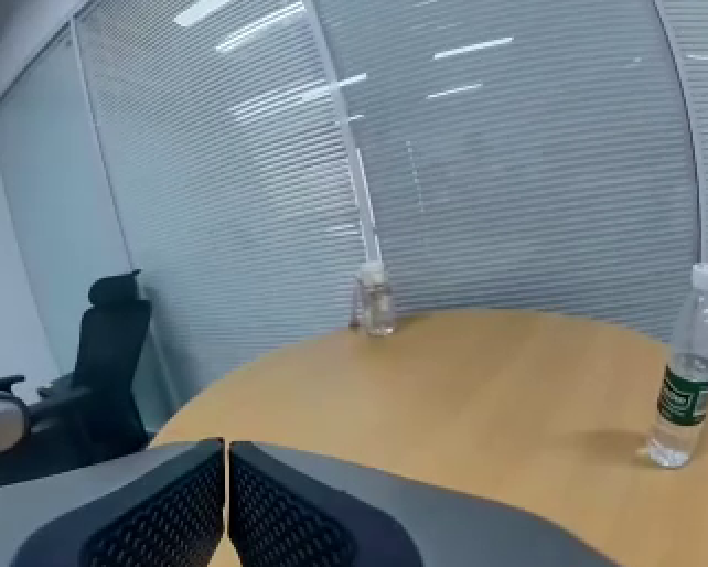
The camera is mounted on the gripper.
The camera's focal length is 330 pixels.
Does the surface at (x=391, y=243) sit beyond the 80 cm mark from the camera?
yes

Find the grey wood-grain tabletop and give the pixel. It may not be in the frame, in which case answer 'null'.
null

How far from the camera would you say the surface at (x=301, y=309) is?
115.5 cm

